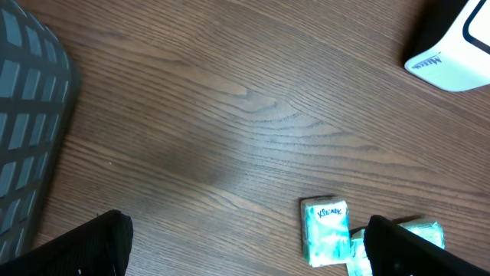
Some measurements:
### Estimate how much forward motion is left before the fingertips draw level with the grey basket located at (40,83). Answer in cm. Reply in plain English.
The approach depth from the fingertips to the grey basket located at (40,83) is about 11.3cm.

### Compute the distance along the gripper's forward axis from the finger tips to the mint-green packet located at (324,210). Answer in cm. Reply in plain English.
Along where the gripper points, the separation between its tips and the mint-green packet located at (324,210) is 15.0cm.

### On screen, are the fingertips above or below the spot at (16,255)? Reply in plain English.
The fingertips appear above the spot at (16,255) in the picture.

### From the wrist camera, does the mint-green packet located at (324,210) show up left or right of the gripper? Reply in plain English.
To grasp the mint-green packet located at (324,210), the jaws have to slide right.

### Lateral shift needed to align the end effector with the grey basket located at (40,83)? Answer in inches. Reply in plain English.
Measured left/right from the fingertips, the grey basket located at (40,83) sits 6.1in to the left.

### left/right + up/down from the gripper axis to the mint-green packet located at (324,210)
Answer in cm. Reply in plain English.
To center the mint-green packet located at (324,210) on the tool axis, the gripper moves 9.0cm to the right and 12.7cm down.

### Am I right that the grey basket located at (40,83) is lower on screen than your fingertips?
No.

